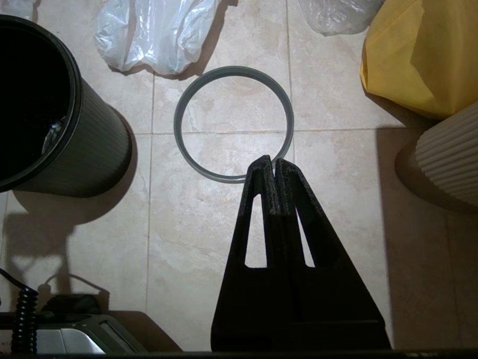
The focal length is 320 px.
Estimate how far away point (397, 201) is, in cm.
66.1
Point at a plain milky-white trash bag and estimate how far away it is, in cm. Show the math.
Pixel: (151, 31)
Edges: (94, 37), (205, 37)
Apparent span = 205 - 94 = 111 px
Actual span: about 23.2 cm
Depth = focal length * actual span / apparent span = 320 * 23.2 / 111 = 66.9 cm
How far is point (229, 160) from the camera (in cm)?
68.3
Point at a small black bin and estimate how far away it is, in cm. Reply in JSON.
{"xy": [14, 100], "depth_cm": 54.6}
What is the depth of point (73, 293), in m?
0.641
